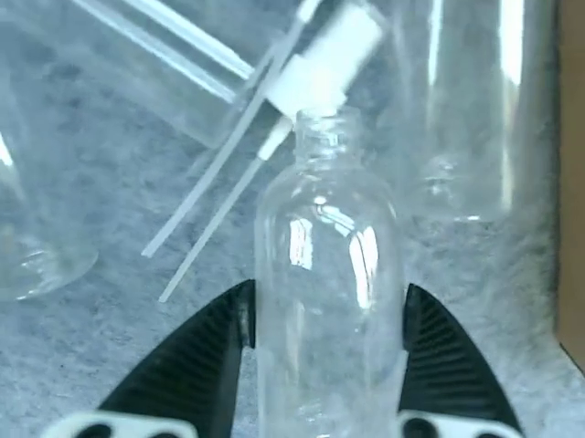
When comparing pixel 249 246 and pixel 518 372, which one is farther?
pixel 518 372

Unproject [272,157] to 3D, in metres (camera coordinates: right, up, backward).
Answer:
(-0.012, 0.024, -0.157)

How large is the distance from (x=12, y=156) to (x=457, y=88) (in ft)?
0.55

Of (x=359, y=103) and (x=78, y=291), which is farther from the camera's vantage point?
(x=78, y=291)

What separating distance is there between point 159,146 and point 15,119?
0.176ft

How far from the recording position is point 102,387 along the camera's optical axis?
7.87 inches

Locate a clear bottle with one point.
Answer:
(324,210)

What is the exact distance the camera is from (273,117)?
151 millimetres

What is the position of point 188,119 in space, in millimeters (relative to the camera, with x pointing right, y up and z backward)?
(-42, 37, -152)

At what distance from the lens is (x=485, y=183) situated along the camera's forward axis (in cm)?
15.9

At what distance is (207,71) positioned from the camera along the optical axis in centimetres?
14.6

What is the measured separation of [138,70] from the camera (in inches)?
5.76

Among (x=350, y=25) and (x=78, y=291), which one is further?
(x=78, y=291)

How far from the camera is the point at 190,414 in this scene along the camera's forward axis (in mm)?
81

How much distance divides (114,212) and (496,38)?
0.15m

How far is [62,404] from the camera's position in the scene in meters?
0.20

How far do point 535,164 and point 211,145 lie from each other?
122 mm

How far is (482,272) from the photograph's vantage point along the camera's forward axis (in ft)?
0.57
